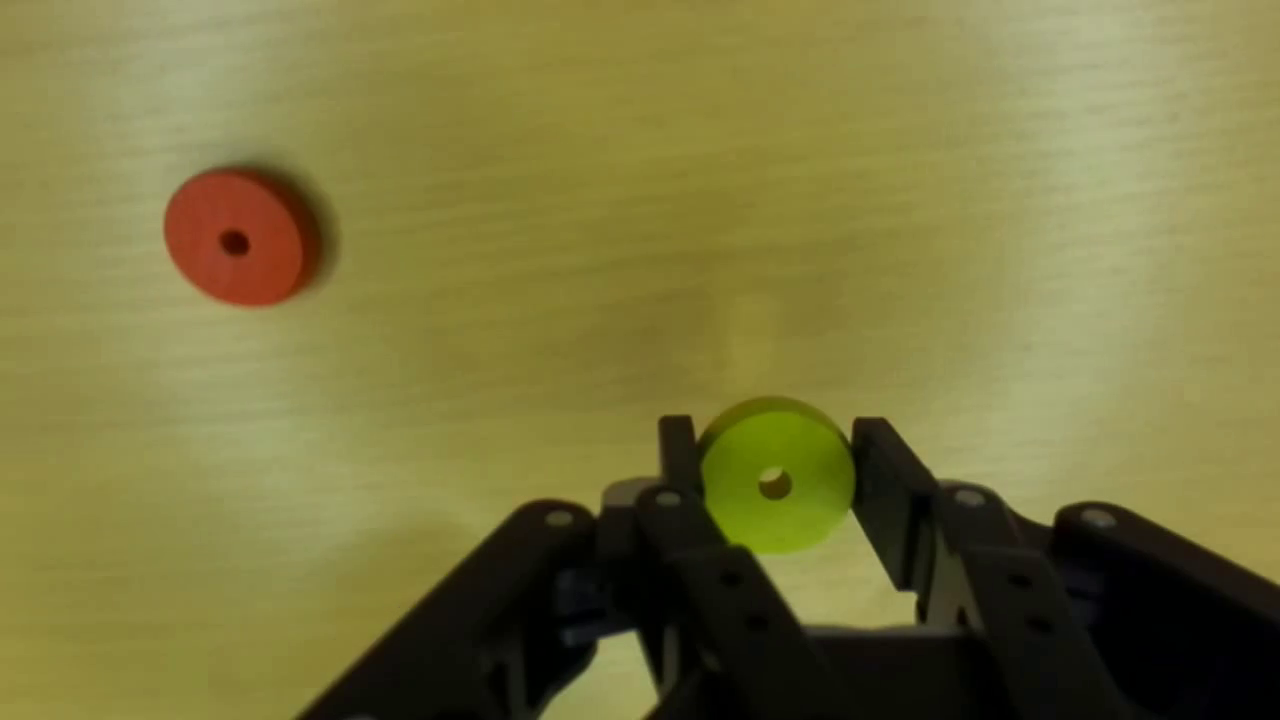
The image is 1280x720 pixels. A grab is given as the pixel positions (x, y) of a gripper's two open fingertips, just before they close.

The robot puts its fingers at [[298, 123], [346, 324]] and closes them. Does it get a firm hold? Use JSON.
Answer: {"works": false, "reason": "slips"}

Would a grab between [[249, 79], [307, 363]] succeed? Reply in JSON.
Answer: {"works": true}

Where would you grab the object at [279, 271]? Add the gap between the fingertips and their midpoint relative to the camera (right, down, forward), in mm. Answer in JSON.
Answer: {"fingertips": [[185, 129], [308, 331]], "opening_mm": 58, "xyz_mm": [-105, -34, 196]}

